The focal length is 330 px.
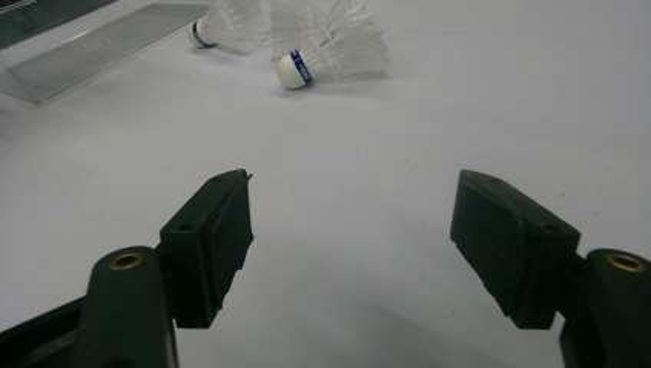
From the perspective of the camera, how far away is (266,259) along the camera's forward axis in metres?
0.150

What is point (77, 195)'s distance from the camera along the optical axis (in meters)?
0.203

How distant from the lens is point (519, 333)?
0.372ft

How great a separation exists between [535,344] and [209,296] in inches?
4.22

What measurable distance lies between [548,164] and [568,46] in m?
0.141

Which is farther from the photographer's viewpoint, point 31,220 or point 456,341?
point 31,220

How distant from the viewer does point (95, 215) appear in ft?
0.616

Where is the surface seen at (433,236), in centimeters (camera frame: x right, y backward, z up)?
(4.8, -14.6, -2.3)

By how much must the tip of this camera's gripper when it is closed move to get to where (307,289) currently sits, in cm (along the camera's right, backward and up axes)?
(-1.6, -2.4, -3.7)

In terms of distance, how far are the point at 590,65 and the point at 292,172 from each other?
216 mm

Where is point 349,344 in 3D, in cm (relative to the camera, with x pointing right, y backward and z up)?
(0.9, -11.9, -5.8)

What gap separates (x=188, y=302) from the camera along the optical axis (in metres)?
0.070

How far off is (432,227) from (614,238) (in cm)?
7.1

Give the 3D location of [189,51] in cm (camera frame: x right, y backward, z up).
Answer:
(-14.4, -35.5, 14.2)

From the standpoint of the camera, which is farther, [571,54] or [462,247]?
[571,54]

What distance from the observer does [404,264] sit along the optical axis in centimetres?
13.8

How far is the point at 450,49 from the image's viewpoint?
27.0 centimetres

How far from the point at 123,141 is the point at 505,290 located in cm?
25.6

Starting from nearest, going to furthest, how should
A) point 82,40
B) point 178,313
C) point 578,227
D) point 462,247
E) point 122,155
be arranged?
point 178,313 < point 462,247 < point 578,227 < point 122,155 < point 82,40

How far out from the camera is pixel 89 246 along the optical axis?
0.172 metres

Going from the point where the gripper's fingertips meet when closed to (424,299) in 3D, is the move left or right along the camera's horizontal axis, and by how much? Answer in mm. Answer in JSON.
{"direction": "right", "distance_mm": 29}

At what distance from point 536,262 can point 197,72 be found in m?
0.315

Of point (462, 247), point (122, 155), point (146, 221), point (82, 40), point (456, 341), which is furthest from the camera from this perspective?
point (82, 40)

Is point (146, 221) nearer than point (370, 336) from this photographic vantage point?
No

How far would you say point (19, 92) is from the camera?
33.6 cm

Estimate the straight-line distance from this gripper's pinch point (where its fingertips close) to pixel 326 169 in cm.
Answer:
7.7

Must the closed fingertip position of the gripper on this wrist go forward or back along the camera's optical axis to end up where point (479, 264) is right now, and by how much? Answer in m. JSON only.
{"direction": "back", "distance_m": 0.027}
